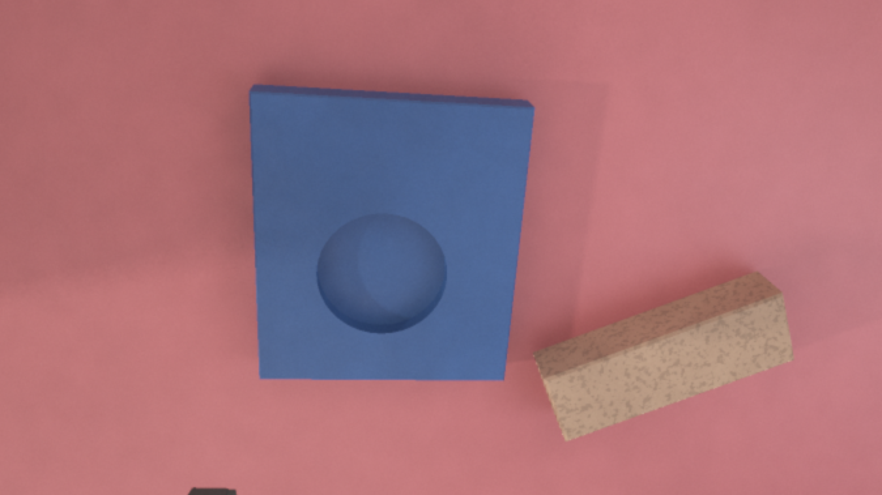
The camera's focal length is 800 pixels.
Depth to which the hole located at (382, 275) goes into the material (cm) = 0.5cm
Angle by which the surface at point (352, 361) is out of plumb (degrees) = 90 degrees
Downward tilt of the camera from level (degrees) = 69 degrees
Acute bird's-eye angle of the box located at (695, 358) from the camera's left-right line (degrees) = 20 degrees
